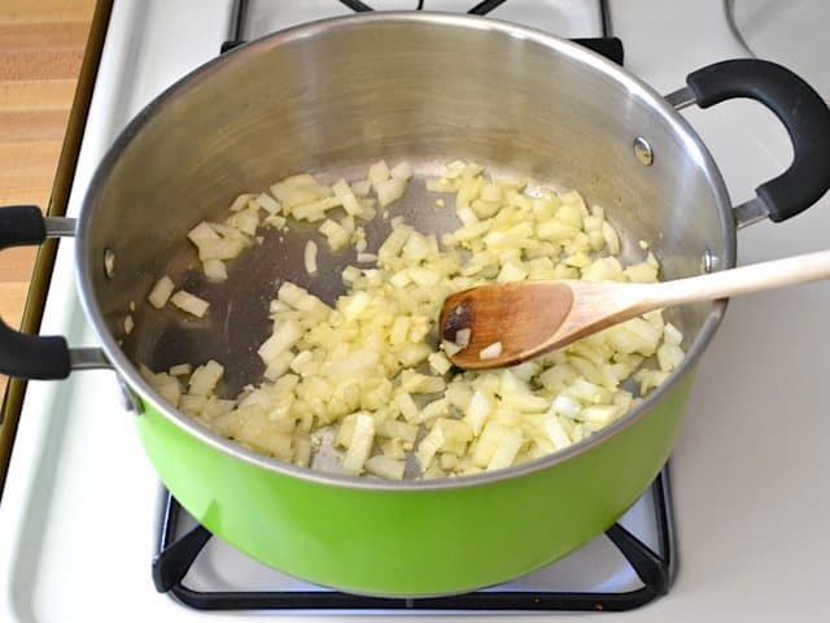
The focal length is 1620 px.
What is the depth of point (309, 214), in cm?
82.3
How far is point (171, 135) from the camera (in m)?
0.751
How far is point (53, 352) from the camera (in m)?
0.610
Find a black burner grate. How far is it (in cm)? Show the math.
Location: (620, 536)
Opposite edges: (153, 579), (671, 571)
Size in the image = √((671 - 153)² + (579 - 571)²) = 518 px
Physical size ≈ 21.1 cm
Distance = focal length × physical size / size in the image = 1620 × 21.1 / 518 = 66.0 cm
